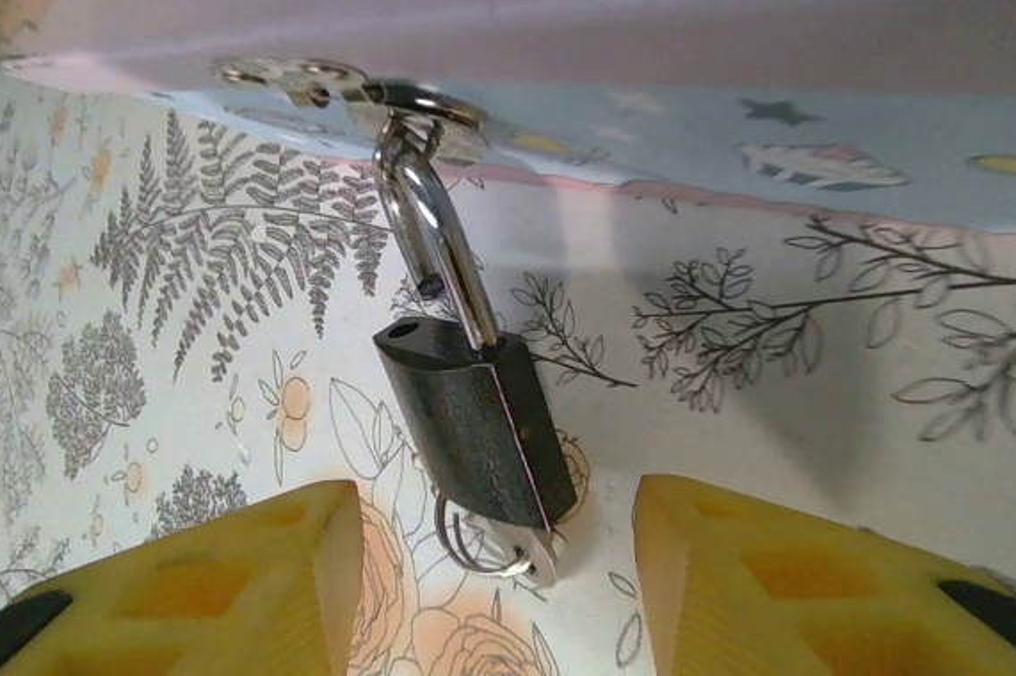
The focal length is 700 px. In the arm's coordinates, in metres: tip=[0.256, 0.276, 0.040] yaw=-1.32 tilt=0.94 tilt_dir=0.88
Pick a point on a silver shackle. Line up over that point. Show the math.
Silver shackle: pixel (417, 200)
Going straight down, the gripper lands at: (562, 504)
Error right in the image ≈ -0.003 m
Error up in the image ≈ 0.041 m
Image right, in the arm's axes = (cos(yaw), sin(yaw)) = (cos(-1.32), sin(-1.32)) = (0.248, -0.969)
Image up, in the arm's axes = (-sin(yaw), cos(yaw)) = (0.969, 0.248)
Move = error right · image right + error up · image up = -0.003 · (0.248, -0.969) + 0.041 · (0.969, 0.248) = (0.039, 0.013) m
New position = tip + move = (0.256, 0.276) + (0.039, 0.013) = (0.295, 0.289) m
Distance to move = √(0.039² + 0.013²) = 0.041 m
Already lined up (within 0.02 m)? 0.041 ≥ 0.02, so no
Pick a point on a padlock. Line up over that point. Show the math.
Padlock: pixel (463, 378)
Going straight down, the gripper lands at: (562, 504)
Error right in the image ≈ -0.007 m
Error up in the image ≈ 0.018 m
Image right, in the arm's axes = (cos(yaw), sin(yaw)) = (cos(-1.32), sin(-1.32)) = (0.248, -0.969)
Image up, in the arm's axes = (-sin(yaw), cos(yaw)) = (0.969, 0.248)
Move = error right · image right + error up · image up = -0.007 · (0.248, -0.969) + 0.018 · (0.969, 0.248) = (0.016, 0.011) m
New position = tip + move = (0.256, 0.276) + (0.016, 0.011) = (0.272, 0.287) m
Distance to move = √(0.016² + 0.011²) = 0.019 m
Already lined up (within 0.02 m)? 0.019 < 0.02, so yes
